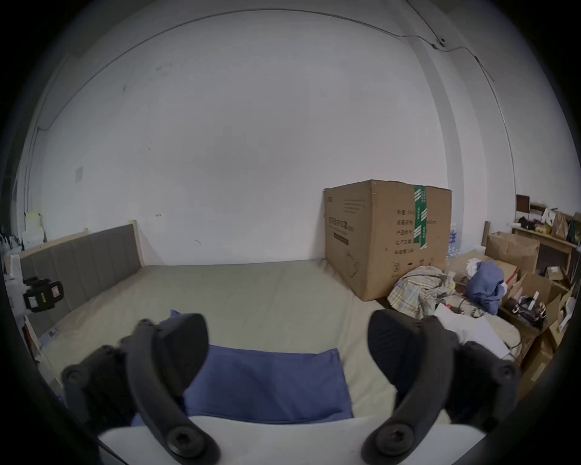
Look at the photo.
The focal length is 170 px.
<question>So which is further, the spot at <163, 307> or the spot at <181, 199>?</question>
<answer>Looking at the spot at <163, 307> and the spot at <181, 199>, the one further back is the spot at <181, 199>.</answer>
<question>What's the distance to the spot at <338, 210> from the camera position, in m?</question>
<answer>The distance between the lens and the spot at <338, 210> is 0.939m.</answer>
<question>Depth to the spot at <419, 141>, please. Report lengths in m.</question>
<answer>Measured from the camera, the spot at <419, 141> is 1.139m away.</answer>
<question>Need depth of the spot at <180, 218> from the camera. Report lengths in m.</question>
<answer>From the lens, the spot at <180, 218> is about 1.096m away.</answer>
<question>How far back from the lens is the spot at <307, 376>, in m?</question>
<answer>The spot at <307, 376> lies at roughly 0.328m from the camera.</answer>
<question>What's the camera's distance to the spot at <307, 94>, in m?</question>
<answer>The range from the camera to the spot at <307, 94> is 1.000m.</answer>
